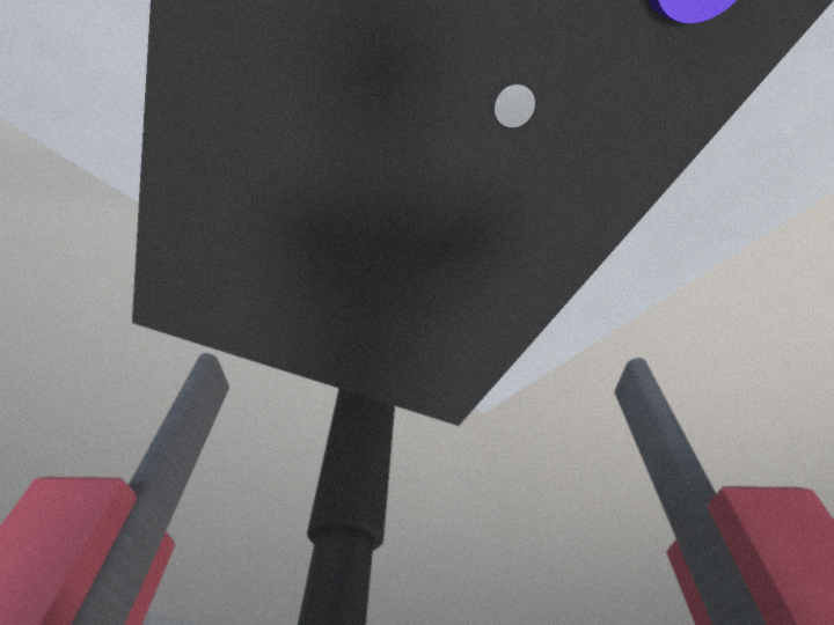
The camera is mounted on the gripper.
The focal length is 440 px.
fingers to the surface at (452, 112) how far
(a) 18 millimetres (b) 171 millimetres (c) 80 millimetres (d) 38 millimetres
=> b
Horizontal alignment with the coin @ (514, 105) requires moving which way, left or right?
(a) right (b) left
=> a
Which way should the end effector shift to line up with the surface at (715, 126), left or right?
(a) left (b) right
=> b
How far left or right should I steer the arm to line up with the surface at (728, 215)?
(a) 182 millimetres right (b) 182 millimetres left
=> a
How far forward, along the gripper's axis, is the coin @ (514, 105) from the tips of the jaws?
(a) 36 millimetres (b) 168 millimetres (c) 61 millimetres (d) 101 millimetres
=> b
